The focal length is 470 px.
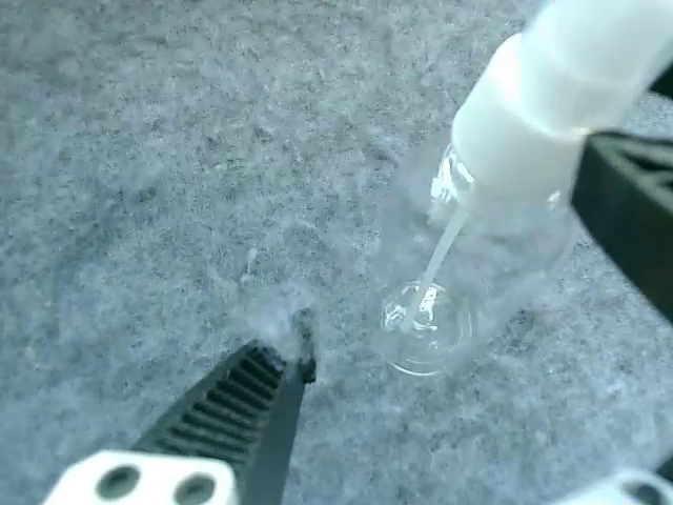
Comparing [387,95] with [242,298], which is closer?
[242,298]

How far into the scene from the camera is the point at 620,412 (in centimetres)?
17.2

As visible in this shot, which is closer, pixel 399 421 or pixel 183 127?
pixel 399 421

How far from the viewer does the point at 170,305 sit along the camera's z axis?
16.6cm

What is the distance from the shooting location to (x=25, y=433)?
0.15 metres

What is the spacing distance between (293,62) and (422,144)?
6.7cm

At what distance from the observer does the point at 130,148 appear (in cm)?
18.5

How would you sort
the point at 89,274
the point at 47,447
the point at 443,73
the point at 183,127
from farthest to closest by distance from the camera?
the point at 443,73 > the point at 183,127 > the point at 89,274 > the point at 47,447

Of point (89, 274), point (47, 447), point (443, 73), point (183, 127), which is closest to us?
point (47, 447)

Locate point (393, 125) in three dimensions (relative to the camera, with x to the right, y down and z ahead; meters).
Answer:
(0.025, -0.054, 0.204)

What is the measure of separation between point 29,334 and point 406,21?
204 millimetres

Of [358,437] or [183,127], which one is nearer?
[358,437]

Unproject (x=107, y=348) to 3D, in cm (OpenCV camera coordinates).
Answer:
(-7.6, 3.2, 15.8)

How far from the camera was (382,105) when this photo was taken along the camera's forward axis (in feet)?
0.68

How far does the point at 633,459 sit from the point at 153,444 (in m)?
0.17

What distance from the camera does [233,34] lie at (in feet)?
0.69

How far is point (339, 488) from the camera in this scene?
152mm

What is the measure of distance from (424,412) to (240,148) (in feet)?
0.40

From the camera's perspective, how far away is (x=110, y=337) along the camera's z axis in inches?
6.28

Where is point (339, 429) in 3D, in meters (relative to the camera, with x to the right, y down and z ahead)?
(0.001, 0.059, 0.158)

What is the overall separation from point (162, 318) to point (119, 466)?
0.10m

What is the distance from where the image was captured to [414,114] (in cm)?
20.8

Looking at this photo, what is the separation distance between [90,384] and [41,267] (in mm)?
45
